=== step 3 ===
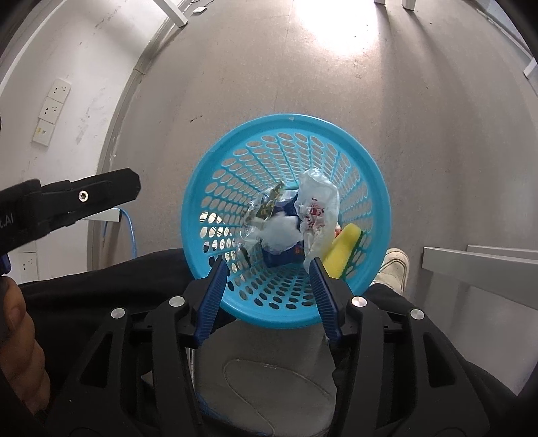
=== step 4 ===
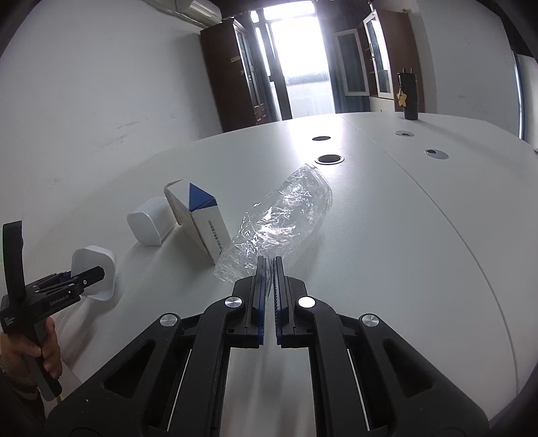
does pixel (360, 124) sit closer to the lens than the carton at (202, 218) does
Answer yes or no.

no

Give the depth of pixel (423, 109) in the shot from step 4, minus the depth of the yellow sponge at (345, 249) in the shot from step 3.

131.2 cm

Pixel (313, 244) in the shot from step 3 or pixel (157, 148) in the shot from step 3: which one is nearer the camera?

pixel (313, 244) in the shot from step 3

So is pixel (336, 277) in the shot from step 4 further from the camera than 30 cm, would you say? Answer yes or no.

no

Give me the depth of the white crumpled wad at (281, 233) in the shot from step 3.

35.2 cm

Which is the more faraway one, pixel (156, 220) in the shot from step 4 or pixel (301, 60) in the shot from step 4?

pixel (301, 60) in the shot from step 4

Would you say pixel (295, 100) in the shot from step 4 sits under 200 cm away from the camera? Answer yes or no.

no

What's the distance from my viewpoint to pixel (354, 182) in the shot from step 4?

32.2 cm

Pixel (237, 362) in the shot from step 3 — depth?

48.0 cm

